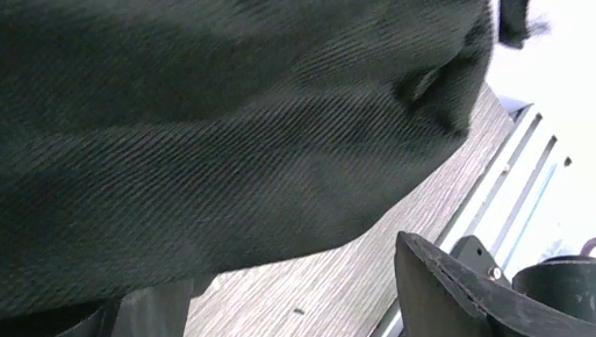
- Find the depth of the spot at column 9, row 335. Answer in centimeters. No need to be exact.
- 7 cm
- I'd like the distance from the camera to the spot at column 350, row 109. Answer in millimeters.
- 103 mm
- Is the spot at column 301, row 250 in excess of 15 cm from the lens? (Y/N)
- N
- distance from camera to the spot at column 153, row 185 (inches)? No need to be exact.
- 3 in
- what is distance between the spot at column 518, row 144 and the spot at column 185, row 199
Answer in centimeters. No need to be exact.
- 48 cm
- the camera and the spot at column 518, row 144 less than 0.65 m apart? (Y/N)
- Y
